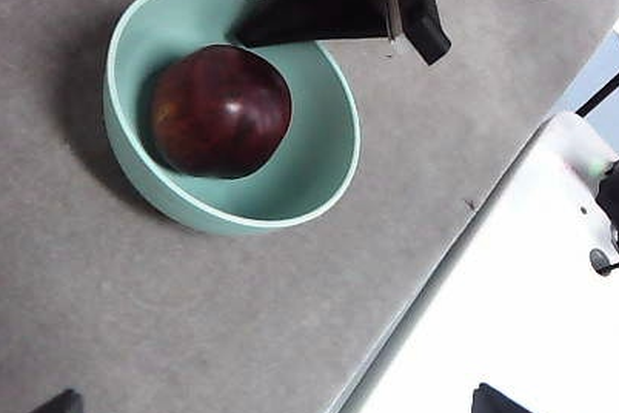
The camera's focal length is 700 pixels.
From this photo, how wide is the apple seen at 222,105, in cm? around 6.0 cm
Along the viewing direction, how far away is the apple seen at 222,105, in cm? around 29.2 cm
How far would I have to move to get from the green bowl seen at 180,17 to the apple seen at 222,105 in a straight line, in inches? around 2.5 in
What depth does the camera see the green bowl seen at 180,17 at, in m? around 0.327 m
